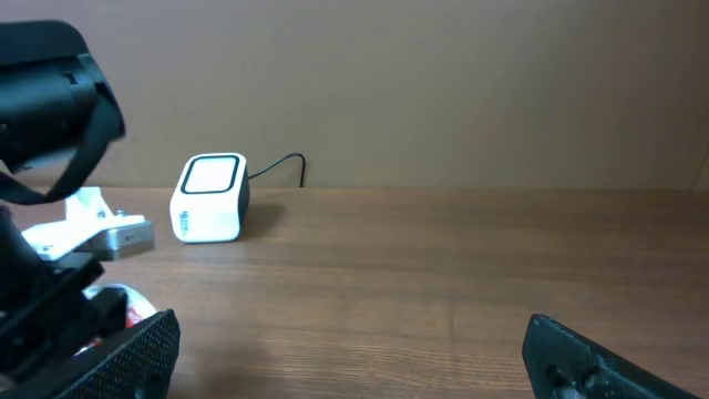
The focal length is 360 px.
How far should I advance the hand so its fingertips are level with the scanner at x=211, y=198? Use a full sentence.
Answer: The approach-axis offset between the TCP and the scanner at x=211, y=198 is 35.3 cm.
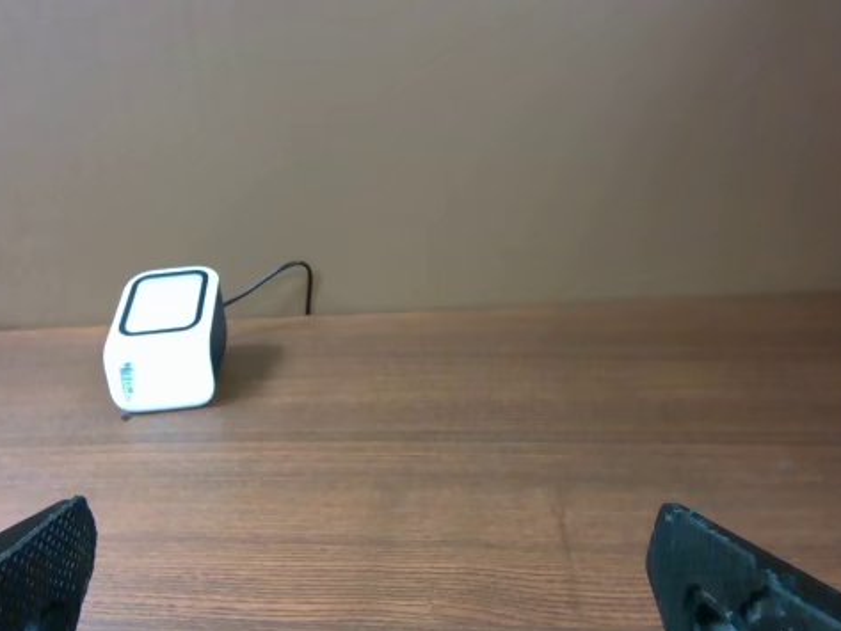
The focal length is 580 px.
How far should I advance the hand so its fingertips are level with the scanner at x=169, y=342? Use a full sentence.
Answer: The approach-axis offset between the TCP and the scanner at x=169, y=342 is 34.9 cm.
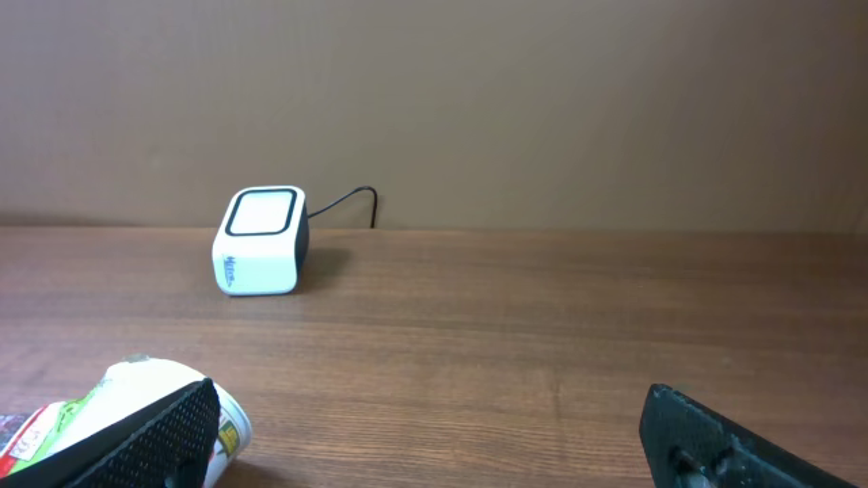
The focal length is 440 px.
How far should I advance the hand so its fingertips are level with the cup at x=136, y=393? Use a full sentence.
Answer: The approach-axis offset between the TCP and the cup at x=136, y=393 is 10.8 cm.
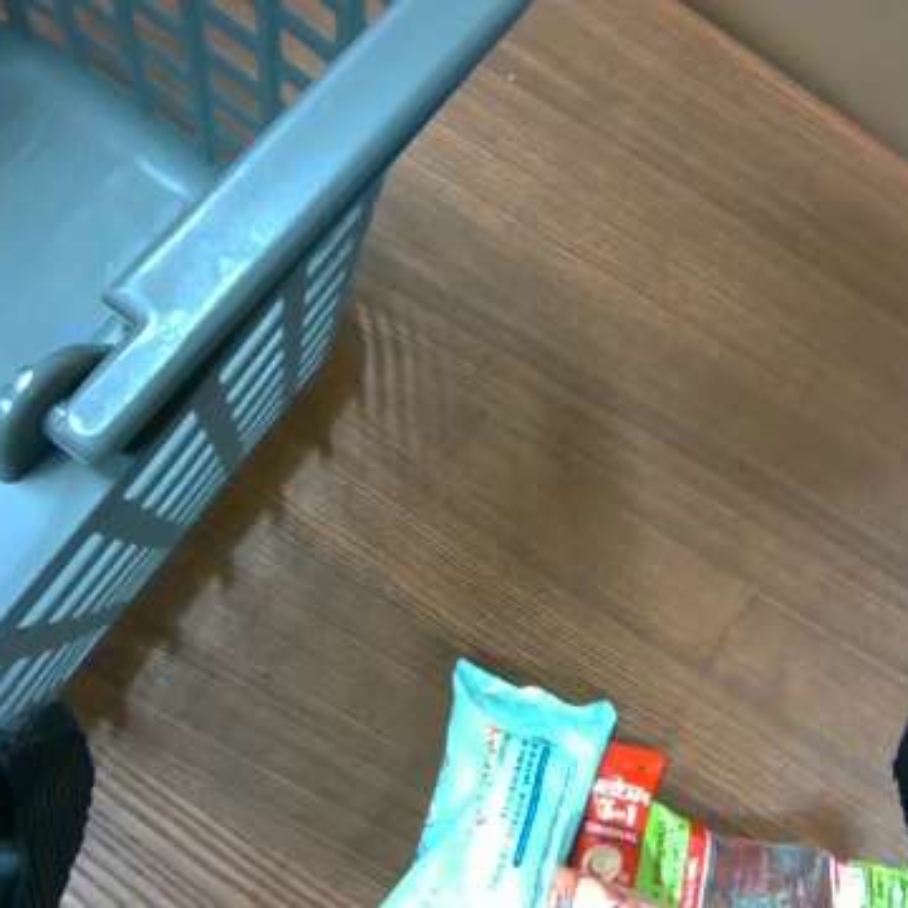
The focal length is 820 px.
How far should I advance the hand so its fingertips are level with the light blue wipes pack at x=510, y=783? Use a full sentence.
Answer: The approach-axis offset between the TCP and the light blue wipes pack at x=510, y=783 is 18.7 cm.
